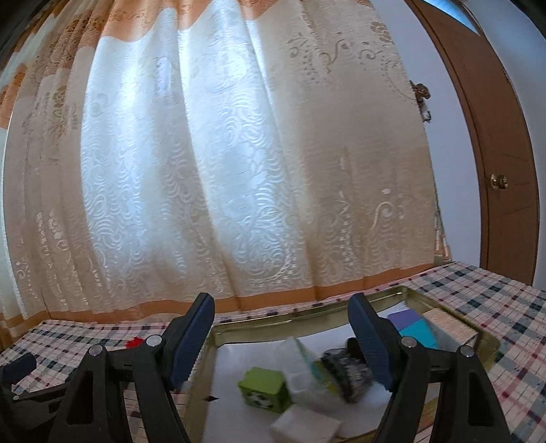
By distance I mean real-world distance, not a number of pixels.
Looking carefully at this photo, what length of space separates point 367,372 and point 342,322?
0.416 ft

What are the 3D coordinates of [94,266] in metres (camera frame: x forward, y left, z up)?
(0.343, 0.375, -0.085)

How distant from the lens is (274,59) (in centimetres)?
36.5

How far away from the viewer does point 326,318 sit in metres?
0.28

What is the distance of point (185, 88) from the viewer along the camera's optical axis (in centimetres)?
33.8

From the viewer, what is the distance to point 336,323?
0.28 meters

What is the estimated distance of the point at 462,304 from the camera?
24.4 cm

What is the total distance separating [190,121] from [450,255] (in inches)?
26.73

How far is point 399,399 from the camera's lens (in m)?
0.04

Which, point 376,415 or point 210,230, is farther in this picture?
point 210,230

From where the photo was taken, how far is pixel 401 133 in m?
0.36

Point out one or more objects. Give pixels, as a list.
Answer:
- white block (306, 428)

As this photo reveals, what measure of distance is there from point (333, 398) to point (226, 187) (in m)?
0.34

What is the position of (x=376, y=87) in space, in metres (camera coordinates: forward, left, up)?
(0.346, -0.201, 0.272)

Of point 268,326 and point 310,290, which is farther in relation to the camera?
point 310,290

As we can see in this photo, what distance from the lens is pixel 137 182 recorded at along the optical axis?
0.39 meters

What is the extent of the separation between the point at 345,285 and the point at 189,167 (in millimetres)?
360
